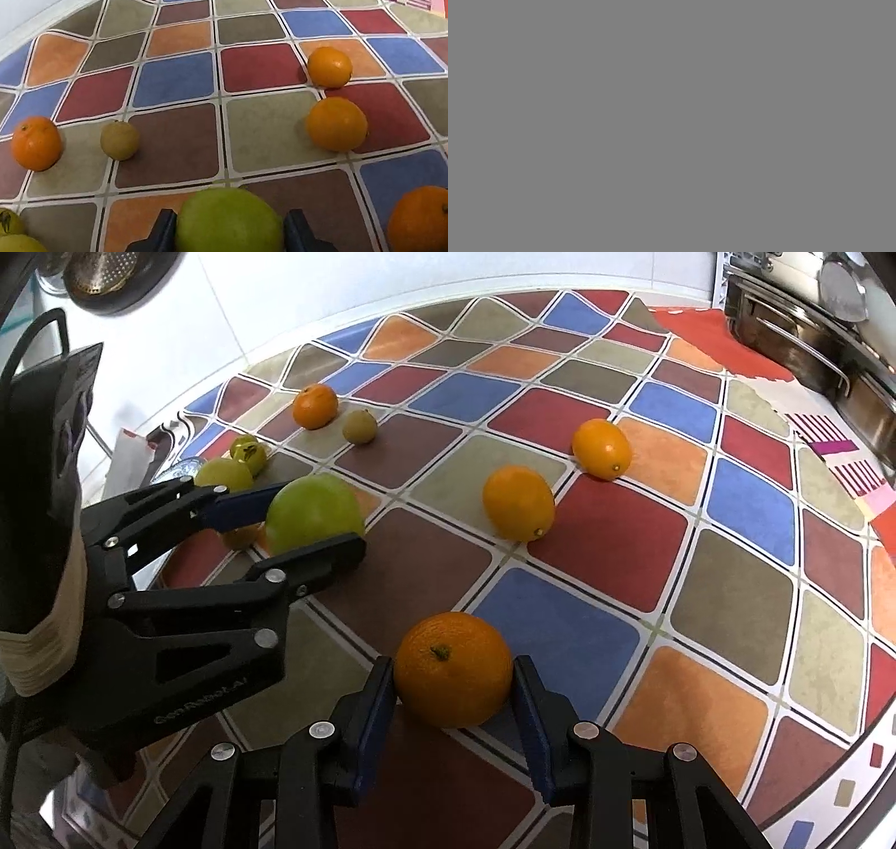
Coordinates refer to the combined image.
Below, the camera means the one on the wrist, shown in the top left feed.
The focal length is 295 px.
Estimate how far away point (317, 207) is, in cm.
15.4
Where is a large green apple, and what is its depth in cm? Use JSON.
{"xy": [229, 242], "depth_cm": 9.8}
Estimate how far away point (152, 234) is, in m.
0.100
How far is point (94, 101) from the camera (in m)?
0.241
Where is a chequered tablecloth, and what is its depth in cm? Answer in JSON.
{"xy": [186, 85], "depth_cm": 24.1}
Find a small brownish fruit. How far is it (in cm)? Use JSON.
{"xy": [119, 140], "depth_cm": 17.9}
